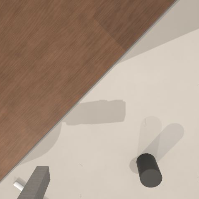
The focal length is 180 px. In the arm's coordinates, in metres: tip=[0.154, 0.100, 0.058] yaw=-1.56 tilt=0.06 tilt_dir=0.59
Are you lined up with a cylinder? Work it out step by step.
Cylinder: pixel (148, 170)
Going straight down, the gripper lands at: (117, 102)
Error right in the picture ≈ 0.038 m
Error up in the picture ≈ -0.076 m
Picture right, in the arm's axes = (cos(yaw), sin(yaw)) = (cos(-1.56), sin(-1.56)) = (0.011, -1.000)
Picture up, in the arm's axes = (-sin(yaw), cos(yaw)) = (1.000, 0.011)
Move = error right × picture right + error up × picture up = 0.038 × (0.011, -1.000) + (-0.076) × (1.000, 0.011) = (-0.076, -0.039) m
Goal = tip + move = (0.154, 0.100) + (-0.076, -0.039) = (0.078, 0.061) m
Distance to move = √((-0.076)² + (-0.039)²) = 0.085 m
Lined up (within 0.02 m)? 0.085 ≥ 0.02, so no
